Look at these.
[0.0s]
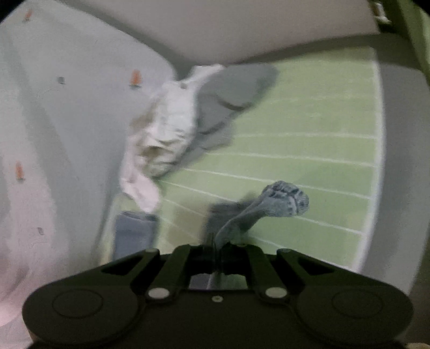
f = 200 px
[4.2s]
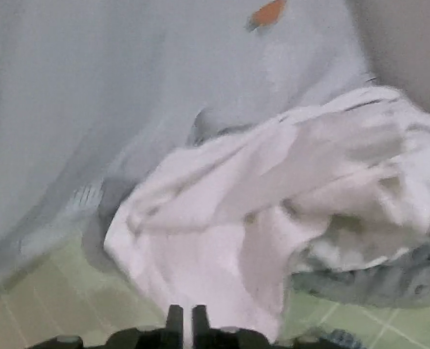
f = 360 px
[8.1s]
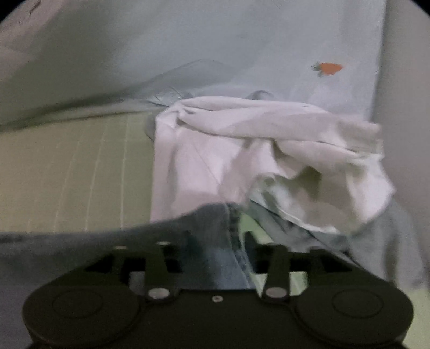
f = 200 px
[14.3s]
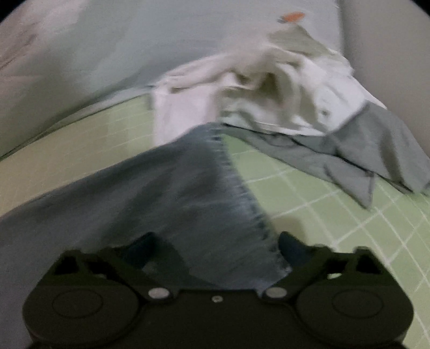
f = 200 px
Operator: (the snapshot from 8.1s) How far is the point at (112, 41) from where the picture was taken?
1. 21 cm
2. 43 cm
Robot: 1. 21 cm
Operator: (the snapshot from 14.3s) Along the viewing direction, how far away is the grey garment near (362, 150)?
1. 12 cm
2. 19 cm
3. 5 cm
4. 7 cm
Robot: 2. 19 cm
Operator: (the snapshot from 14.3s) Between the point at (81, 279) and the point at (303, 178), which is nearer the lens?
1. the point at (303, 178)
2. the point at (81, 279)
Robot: 2. the point at (81, 279)
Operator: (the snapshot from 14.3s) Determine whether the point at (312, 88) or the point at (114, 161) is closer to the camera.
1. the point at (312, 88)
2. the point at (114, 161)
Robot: 1. the point at (312, 88)
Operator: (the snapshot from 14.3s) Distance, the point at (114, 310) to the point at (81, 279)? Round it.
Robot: 2 cm
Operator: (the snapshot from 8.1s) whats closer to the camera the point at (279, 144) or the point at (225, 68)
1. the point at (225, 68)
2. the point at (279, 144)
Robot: 2. the point at (279, 144)
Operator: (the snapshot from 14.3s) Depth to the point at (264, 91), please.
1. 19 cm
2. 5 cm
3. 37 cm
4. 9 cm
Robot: 1. 19 cm
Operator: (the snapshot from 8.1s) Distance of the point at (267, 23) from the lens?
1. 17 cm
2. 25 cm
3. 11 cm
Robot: 2. 25 cm
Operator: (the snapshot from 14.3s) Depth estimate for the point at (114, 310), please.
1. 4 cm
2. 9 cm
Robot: 1. 4 cm
